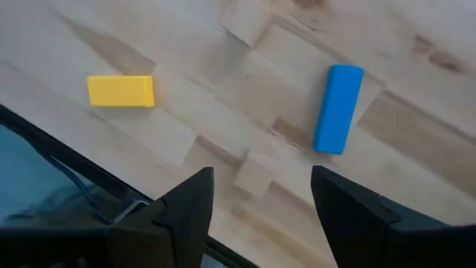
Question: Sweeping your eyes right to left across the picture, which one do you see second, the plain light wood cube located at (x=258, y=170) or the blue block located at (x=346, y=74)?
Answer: the plain light wood cube

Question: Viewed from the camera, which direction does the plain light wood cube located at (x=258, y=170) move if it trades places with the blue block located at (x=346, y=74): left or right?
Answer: right

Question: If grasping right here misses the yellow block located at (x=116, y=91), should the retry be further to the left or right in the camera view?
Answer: left

